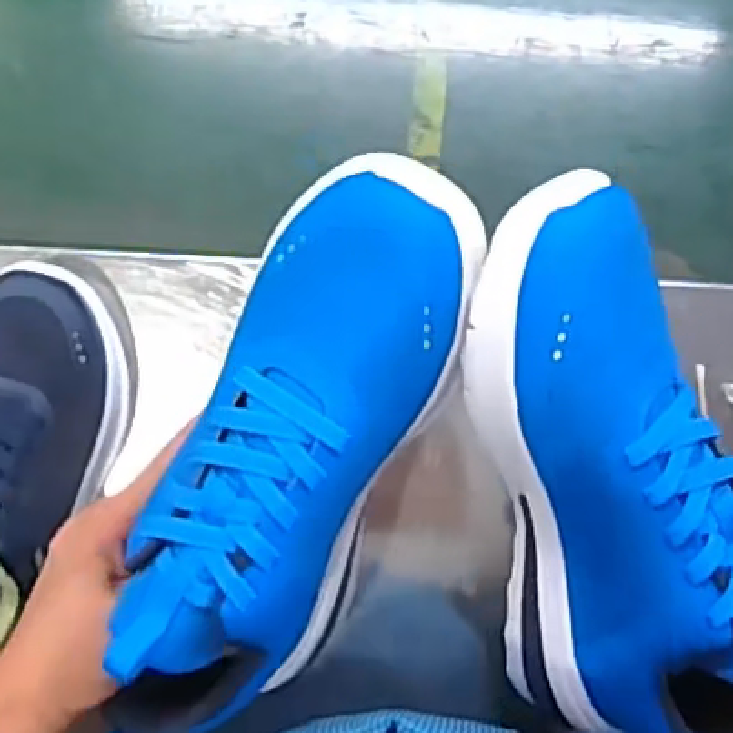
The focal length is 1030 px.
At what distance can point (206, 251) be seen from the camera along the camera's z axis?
608 millimetres

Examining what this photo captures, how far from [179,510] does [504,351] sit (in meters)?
0.14

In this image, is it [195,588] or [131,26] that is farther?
[131,26]

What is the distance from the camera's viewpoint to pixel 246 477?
401mm

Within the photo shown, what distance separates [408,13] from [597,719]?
0.39 m

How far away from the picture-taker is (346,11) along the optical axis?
23.10 inches

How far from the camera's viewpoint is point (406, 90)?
588 mm

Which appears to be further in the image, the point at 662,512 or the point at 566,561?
the point at 566,561

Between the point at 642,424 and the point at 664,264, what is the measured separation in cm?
23.1

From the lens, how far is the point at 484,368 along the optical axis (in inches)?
15.74

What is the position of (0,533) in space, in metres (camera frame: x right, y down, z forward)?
(-0.161, 0.073, 0.482)

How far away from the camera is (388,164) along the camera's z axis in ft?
1.28

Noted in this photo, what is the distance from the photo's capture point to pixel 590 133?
1.955ft

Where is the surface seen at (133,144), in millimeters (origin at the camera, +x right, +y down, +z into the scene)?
(-133, -128, 598)

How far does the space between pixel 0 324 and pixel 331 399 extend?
0.666ft

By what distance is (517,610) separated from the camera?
1.570 ft

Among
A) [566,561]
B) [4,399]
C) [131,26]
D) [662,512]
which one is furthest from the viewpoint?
[131,26]

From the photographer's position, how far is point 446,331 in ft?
1.31

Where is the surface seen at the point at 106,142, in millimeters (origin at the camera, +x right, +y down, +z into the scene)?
(-148, -128, 596)

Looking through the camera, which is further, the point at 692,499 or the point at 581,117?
the point at 581,117

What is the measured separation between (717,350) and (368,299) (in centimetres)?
26.7

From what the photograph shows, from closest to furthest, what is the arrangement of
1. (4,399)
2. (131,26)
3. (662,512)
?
(662,512)
(4,399)
(131,26)

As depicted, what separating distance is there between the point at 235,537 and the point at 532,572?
0.14m
